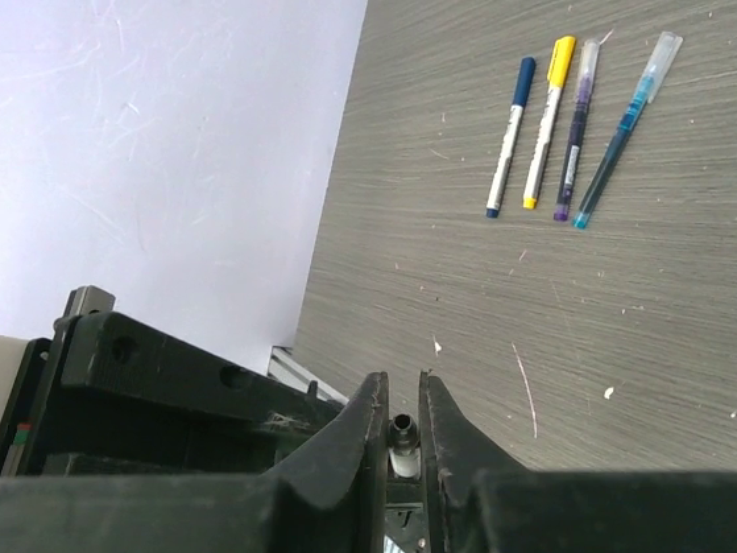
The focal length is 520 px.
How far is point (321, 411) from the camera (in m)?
0.17
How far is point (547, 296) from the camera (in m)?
0.41
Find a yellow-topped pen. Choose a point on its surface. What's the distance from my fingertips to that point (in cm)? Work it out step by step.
Where the fingertips would meet: at (400, 382), depth ≈ 14.9 cm
Yellow-topped pen: at (563, 50), depth ≈ 41.6 cm
Ahead = object depth - fingertip depth = 41.6 - 14.9 = 26.7 cm
Right of the fingertips ≈ 12.8 cm
Down from the fingertips ≈ -23.6 cm
Straight-line distance = √(ahead² + right² + down²) = √(26.7² + 12.8² + (-23.6)²) = 37.9 cm
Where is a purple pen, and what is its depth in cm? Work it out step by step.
Position in the image: (592, 46)
Opposite edges: (559, 221), (592, 40)
Apparent size = √((592 - 559)² + (221 - 40)²) = 184 px
Physical size ≈ 14.2 cm
Distance from the camera = focal length × physical size / apparent size = 520 × 14.2 / 184 = 40.1 cm
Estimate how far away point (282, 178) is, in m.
0.77
